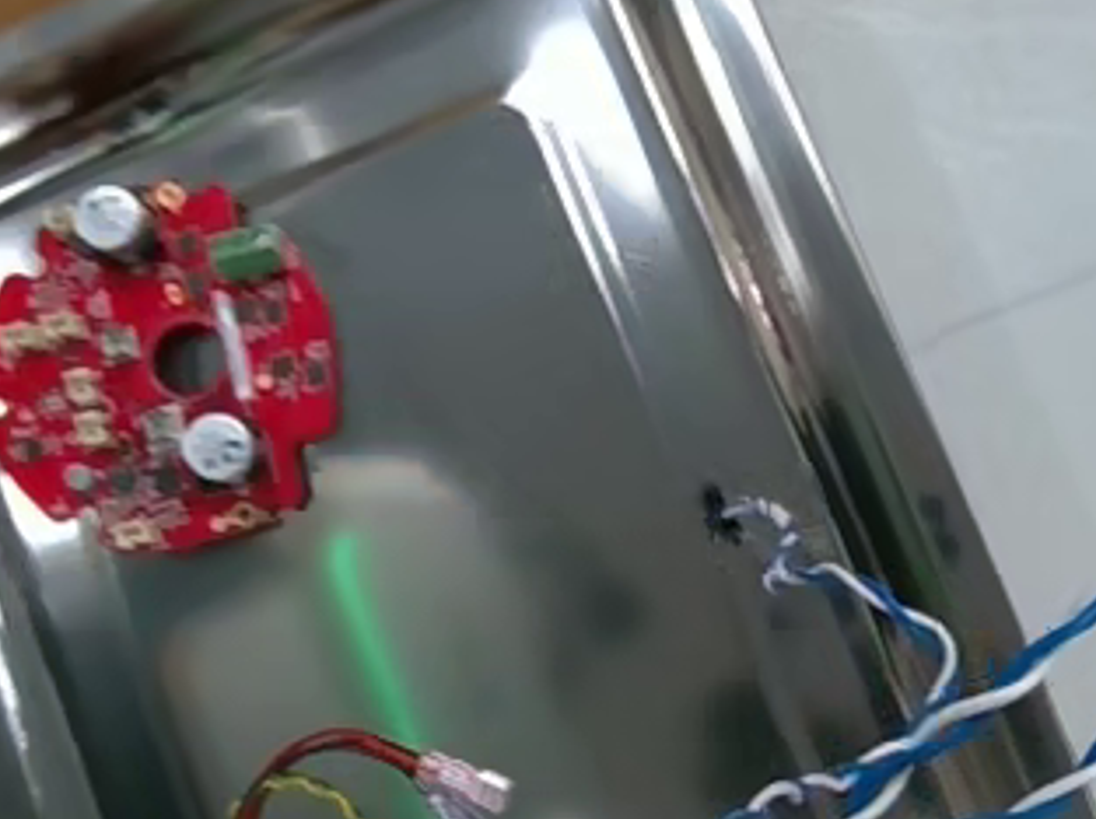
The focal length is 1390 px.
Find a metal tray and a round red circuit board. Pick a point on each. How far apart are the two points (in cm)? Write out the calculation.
Metal tray: pixel (562, 218), depth ≈ 34.2 cm
Round red circuit board: pixel (82, 383), depth ≈ 34.1 cm
Difference in the image plane ≈ 12.5 cm
Depth difference = 34.2 - 34.1 = 0.1 cm
Total distance = √(difference in the image plane² + depth difference²) = √(12.5² + 0.1²) = 12.5 cm
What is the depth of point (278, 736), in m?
0.347
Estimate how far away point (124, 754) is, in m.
0.352
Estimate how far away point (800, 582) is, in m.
0.330
